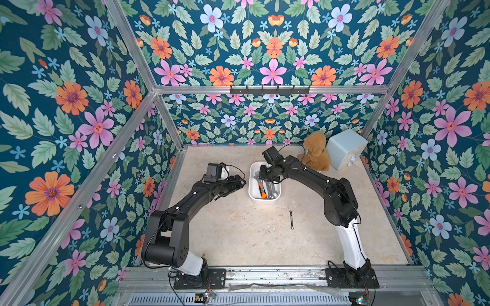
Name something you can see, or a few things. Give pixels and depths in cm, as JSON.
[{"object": "black hook rail", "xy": [262, 91], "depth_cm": 94.5}]
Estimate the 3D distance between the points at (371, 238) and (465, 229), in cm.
32.1
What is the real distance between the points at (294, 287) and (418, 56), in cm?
109.9
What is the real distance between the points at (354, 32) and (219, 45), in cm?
56.8
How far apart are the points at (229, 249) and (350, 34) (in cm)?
105.2
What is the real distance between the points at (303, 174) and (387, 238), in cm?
56.7
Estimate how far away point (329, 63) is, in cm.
86.3
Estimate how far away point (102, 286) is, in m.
0.669
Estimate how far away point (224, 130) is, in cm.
118.1
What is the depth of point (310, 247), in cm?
83.5
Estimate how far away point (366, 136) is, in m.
1.169
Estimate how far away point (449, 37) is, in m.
0.674
